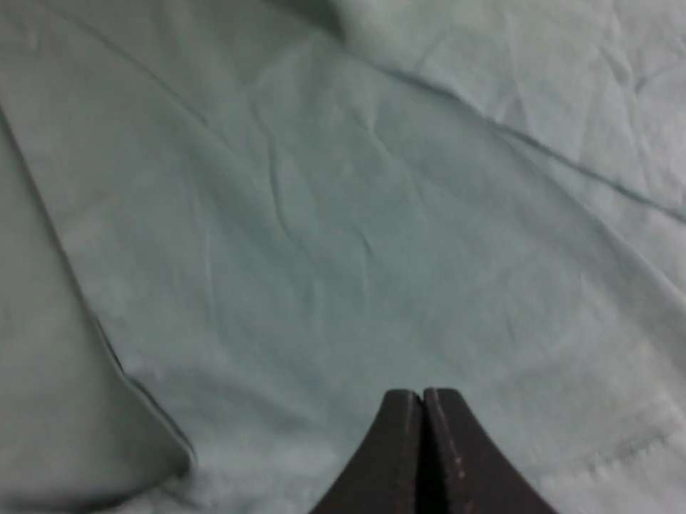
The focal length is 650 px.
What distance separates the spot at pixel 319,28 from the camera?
32.4 cm
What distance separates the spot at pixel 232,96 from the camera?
30.7 cm
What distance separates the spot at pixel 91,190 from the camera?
28.7 cm
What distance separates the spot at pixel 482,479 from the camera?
8.1 cm
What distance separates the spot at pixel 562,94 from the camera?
32.4 cm
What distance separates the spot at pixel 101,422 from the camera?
25.8 cm
